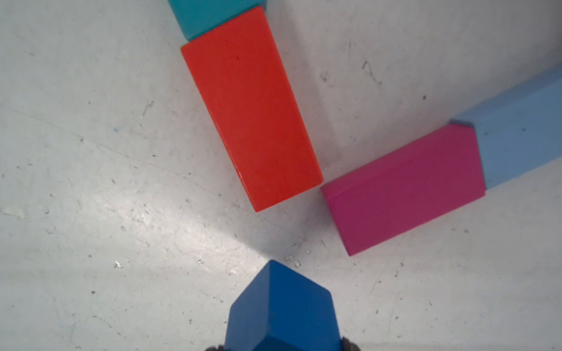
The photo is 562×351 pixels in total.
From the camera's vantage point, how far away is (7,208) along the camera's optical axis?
0.391ft

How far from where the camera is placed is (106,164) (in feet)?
0.385

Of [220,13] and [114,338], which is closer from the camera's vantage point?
[220,13]

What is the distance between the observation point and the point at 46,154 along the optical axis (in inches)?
4.52

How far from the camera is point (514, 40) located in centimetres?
11.3

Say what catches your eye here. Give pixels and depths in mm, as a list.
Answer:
- magenta block (404, 187): 109 mm
- blue cube (282, 324): 77 mm
- light blue block (554, 114): 106 mm
- red block (250, 110): 101 mm

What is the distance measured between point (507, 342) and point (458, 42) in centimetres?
15.6

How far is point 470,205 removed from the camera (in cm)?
13.0

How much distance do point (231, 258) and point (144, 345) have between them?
6.8 centimetres

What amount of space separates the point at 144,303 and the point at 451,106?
0.540ft

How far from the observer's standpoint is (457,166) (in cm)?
10.8

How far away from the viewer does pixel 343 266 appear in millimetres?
134

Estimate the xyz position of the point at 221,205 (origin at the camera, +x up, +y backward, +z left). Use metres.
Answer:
(-0.013, -0.124, 0.027)

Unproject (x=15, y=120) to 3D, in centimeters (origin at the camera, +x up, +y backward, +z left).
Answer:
(1.9, -11.2, 10.4)

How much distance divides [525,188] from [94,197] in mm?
195

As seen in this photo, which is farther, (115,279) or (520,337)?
(520,337)

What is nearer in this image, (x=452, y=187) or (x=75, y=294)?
(x=452, y=187)

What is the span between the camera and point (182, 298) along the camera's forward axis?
134 mm
